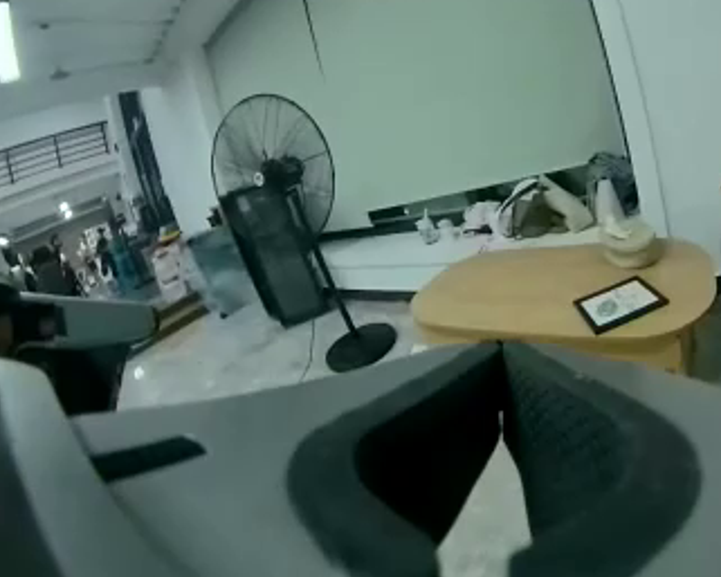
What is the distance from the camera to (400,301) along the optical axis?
2351mm

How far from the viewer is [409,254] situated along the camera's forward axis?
203.8 centimetres

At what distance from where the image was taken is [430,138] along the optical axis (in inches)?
69.35

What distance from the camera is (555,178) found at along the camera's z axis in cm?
142.5

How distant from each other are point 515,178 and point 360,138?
42.80 inches

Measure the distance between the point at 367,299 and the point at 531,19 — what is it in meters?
2.113

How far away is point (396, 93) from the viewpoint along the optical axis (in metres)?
1.759

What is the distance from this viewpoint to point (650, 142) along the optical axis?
0.816 metres

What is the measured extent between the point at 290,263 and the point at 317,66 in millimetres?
1408

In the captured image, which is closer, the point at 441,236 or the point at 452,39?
the point at 452,39

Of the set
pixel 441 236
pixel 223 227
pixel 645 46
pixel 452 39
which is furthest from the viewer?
pixel 223 227

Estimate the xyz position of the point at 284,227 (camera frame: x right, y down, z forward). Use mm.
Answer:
(-556, -413, 2566)

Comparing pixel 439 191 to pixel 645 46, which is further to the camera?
pixel 439 191

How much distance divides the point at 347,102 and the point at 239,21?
154.2 centimetres

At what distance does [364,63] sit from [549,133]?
1.215m

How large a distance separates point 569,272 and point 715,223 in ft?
2.206

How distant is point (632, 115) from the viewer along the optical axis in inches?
31.91

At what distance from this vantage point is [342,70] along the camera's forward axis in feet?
6.420

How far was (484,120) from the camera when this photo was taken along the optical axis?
1480 mm

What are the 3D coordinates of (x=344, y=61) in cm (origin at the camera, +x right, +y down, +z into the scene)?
(-19.7, -138.2, 190.6)

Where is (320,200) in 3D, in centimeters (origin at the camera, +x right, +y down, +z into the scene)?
(-20.0, -39.6, 163.0)

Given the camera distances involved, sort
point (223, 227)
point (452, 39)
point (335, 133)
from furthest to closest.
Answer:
1. point (223, 227)
2. point (335, 133)
3. point (452, 39)

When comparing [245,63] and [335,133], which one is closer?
[335,133]
